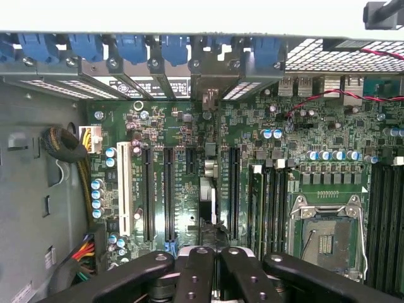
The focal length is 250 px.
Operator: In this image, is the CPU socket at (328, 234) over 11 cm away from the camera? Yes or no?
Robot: Yes
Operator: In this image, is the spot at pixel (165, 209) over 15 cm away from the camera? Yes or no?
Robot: Yes
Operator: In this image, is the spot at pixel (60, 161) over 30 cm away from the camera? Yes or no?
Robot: No
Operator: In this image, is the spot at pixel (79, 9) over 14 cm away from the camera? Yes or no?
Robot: No
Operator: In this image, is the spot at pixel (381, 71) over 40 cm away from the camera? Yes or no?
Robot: No
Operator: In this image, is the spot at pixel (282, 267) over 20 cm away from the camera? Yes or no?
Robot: No
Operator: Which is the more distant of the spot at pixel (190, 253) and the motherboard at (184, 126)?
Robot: The motherboard at (184, 126)
